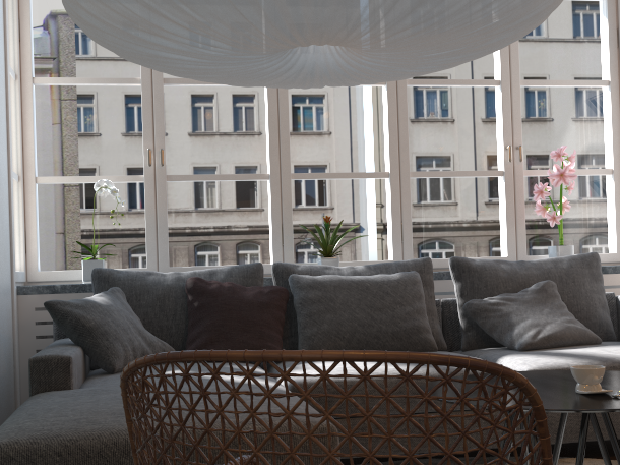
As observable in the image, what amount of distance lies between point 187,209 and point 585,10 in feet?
91.5

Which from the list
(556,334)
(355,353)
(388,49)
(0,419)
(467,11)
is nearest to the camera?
(355,353)

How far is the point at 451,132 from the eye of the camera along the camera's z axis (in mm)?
54875

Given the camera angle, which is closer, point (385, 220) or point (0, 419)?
point (0, 419)

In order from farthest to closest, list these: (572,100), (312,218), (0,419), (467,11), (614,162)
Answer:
(312,218), (572,100), (614,162), (0,419), (467,11)

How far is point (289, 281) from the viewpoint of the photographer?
432cm

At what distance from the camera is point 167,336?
4.12m

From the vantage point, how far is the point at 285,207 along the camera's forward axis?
197 inches

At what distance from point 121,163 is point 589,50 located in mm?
30778

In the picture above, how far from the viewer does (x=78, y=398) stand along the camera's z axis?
2.93 m

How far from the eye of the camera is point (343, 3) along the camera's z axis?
7.22 ft

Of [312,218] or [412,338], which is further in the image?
[312,218]

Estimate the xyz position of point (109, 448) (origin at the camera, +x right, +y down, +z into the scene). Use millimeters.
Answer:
(-531, 570, 2359)

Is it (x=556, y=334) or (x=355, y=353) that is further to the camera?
(x=556, y=334)

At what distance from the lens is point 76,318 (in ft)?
12.3

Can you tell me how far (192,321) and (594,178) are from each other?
51.3 m

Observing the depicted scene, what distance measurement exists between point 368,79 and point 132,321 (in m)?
1.66

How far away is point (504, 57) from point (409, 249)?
49.9 inches

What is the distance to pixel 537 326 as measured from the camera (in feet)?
13.6

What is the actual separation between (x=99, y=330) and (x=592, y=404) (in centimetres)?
219

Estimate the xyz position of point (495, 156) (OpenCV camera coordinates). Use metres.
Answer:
(11.12, -4.56, 54.09)

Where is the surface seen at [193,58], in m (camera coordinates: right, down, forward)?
(-0.34, -0.50, 2.62)

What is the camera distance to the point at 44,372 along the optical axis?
3.24 metres
